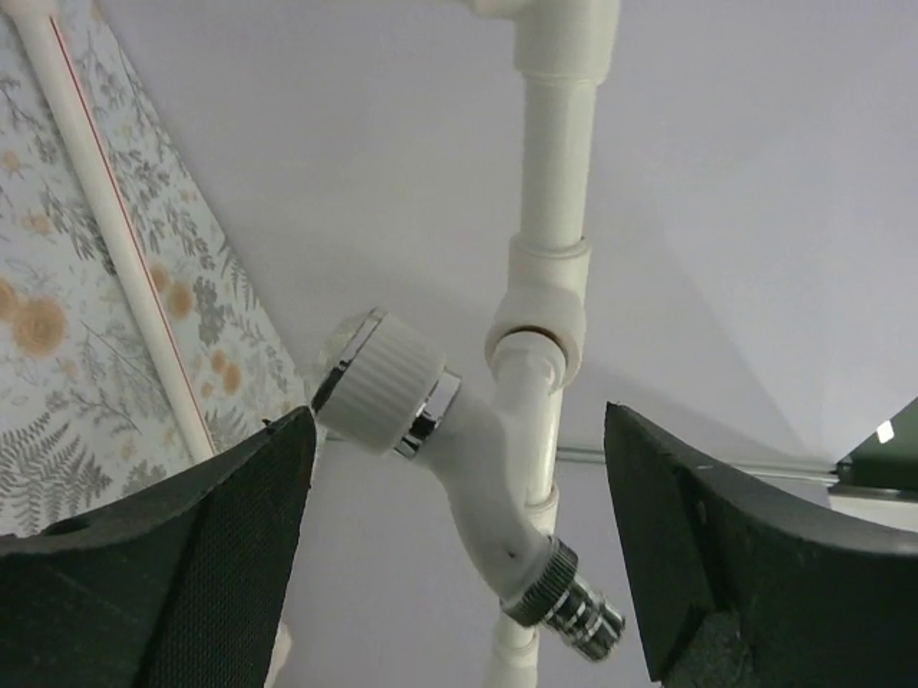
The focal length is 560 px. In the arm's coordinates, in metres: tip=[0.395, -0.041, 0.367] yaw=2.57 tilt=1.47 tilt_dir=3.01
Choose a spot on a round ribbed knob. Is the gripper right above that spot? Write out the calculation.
Round ribbed knob: at (380, 369)
Going straight down, the gripper lands at: (407, 416)
Offset right in the picture ≈ 0.004 m
Offset up in the picture ≈ 0.012 m
Picture right, in the arm's axes = (cos(yaw), sin(yaw)) = (cos(2.57), sin(2.57)) = (-0.841, 0.541)
Picture up, in the arm's axes = (-sin(yaw), cos(yaw)) = (-0.541, -0.841)
Move = offset right × picture right + offset up × picture up = 0.004 × (-0.841, 0.541) + 0.012 × (-0.541, -0.841) = (-0.010, -0.008) m
New position = tip + move = (0.395, -0.041) + (-0.010, -0.008) = (0.385, -0.049) m
Length of the move = √((-0.010)² + (-0.008)²) = 0.013 m
Lined up (within 0.02 m)? 0.013 < 0.02, so yes
